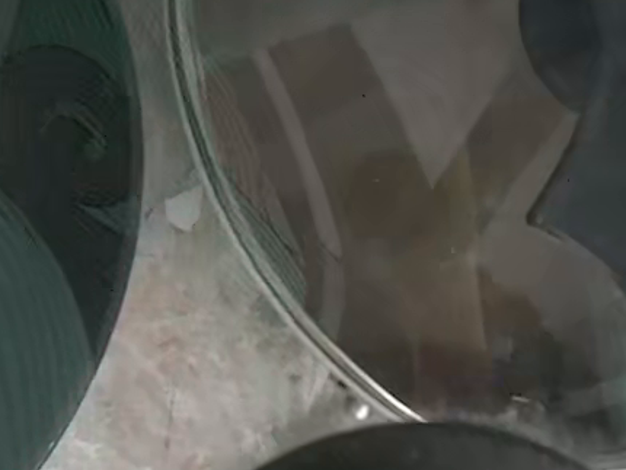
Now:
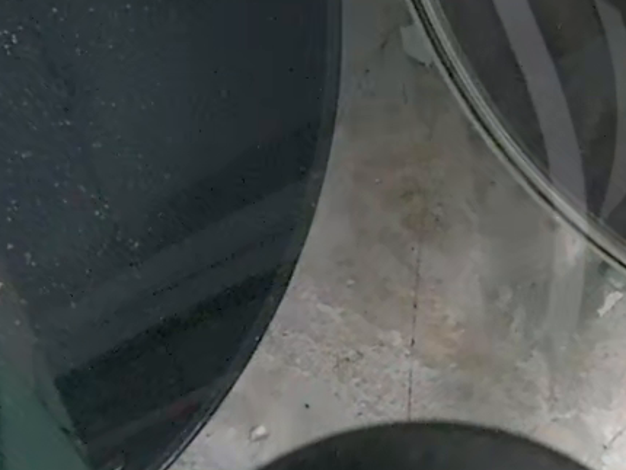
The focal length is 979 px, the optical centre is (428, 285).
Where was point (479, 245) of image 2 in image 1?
[228, 391]
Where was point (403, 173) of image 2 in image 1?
[163, 325]
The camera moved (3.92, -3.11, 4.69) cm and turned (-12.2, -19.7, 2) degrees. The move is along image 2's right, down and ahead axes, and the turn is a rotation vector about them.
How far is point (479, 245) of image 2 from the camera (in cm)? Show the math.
Match in image 1: (228, 391)
Lens distortion: small, but non-square pixels can throw off triangulation
Depth by eye ≈ 34.8 cm
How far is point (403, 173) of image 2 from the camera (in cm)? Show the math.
Match in image 1: (163, 325)
Lens distortion: small, but non-square pixels can throw off triangulation
Depth by eye ≈ 34.5 cm
